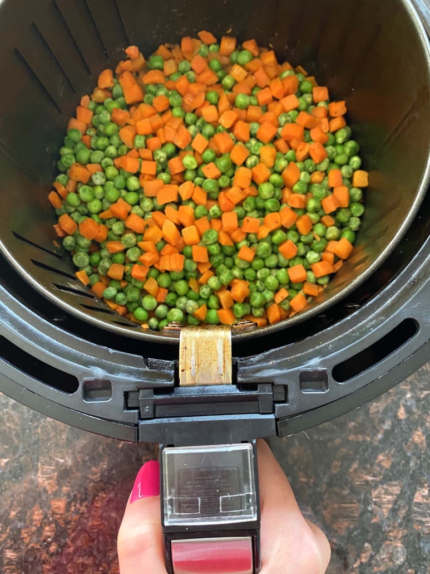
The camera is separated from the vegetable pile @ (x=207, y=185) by 33.8 centimetres.
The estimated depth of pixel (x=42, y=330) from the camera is 22.5 centimetres.
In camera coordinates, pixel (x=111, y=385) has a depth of 21.9 centimetres.
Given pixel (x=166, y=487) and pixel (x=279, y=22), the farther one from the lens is pixel (x=279, y=22).
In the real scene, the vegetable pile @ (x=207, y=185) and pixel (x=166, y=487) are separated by 17.5 centimetres, point to point.
